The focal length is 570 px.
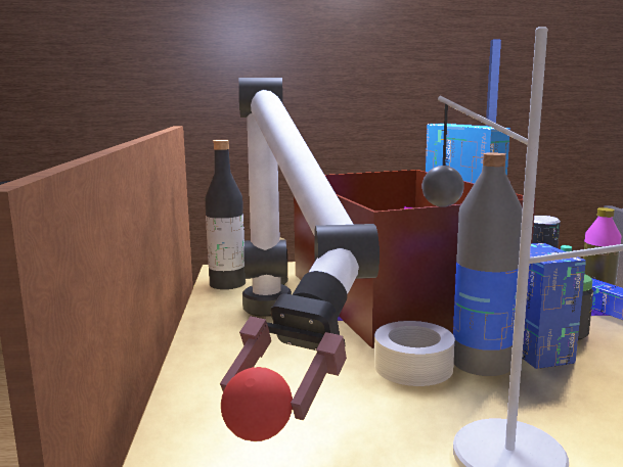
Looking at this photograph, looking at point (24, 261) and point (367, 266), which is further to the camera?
point (367, 266)

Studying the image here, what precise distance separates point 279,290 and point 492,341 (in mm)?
413

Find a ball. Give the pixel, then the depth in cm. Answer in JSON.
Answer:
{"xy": [443, 186], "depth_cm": 56.4}

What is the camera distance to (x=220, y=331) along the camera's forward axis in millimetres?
970

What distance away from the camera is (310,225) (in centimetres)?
76.2

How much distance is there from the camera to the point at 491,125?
54.9 cm

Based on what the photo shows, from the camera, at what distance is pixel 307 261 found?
1.170 metres

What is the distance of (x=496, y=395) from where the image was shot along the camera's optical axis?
75.0cm

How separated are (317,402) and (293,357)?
0.446 ft

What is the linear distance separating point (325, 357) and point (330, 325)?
4.1 centimetres

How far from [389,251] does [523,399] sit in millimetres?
278

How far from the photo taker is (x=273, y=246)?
3.364 ft

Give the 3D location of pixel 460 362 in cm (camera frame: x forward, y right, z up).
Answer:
(82.0, 21.7, -18.7)

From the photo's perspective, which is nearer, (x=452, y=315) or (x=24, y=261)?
(x=24, y=261)

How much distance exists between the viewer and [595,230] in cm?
109.3

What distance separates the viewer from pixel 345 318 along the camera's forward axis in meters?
0.995

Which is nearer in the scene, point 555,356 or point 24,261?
point 24,261

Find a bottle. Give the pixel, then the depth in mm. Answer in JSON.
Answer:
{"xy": [602, 237], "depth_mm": 1081}

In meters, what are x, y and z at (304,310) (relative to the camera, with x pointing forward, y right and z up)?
(0.609, -0.008, -0.082)
